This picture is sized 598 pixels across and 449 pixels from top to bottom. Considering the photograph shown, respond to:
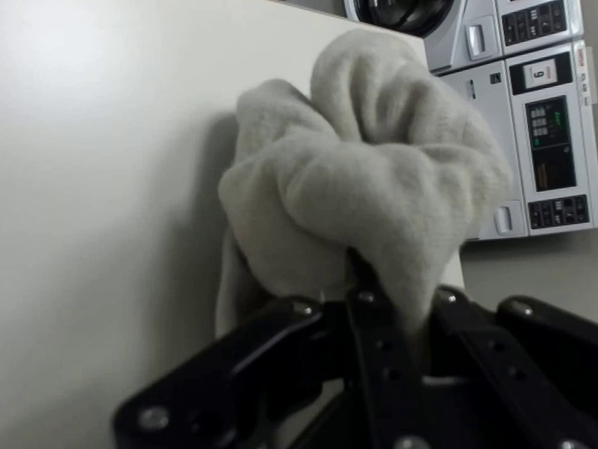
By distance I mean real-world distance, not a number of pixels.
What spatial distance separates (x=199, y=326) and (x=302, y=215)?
0.103 m

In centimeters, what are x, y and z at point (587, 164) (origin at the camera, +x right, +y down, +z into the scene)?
(110.5, -23.1, 176.7)

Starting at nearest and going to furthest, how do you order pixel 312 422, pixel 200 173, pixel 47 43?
pixel 312 422, pixel 47 43, pixel 200 173

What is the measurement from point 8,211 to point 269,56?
0.622 ft

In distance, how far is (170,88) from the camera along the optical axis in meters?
0.219

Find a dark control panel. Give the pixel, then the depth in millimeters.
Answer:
(550, 143), 1801 millimeters

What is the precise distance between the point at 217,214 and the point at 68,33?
0.335 feet

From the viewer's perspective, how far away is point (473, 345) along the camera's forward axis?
98 millimetres

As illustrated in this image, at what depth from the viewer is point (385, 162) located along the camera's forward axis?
138 millimetres

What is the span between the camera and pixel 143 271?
19.4cm

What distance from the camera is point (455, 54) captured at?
1.886 meters

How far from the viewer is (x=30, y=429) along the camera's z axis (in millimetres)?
149

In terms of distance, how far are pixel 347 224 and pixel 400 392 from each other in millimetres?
61

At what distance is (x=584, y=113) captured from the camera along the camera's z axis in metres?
1.740

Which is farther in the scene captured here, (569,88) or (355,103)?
(569,88)

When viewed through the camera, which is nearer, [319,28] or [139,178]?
[139,178]

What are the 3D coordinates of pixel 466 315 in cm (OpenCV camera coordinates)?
(4.3, 2.3, 11.9)

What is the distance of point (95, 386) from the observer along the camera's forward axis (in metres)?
0.170
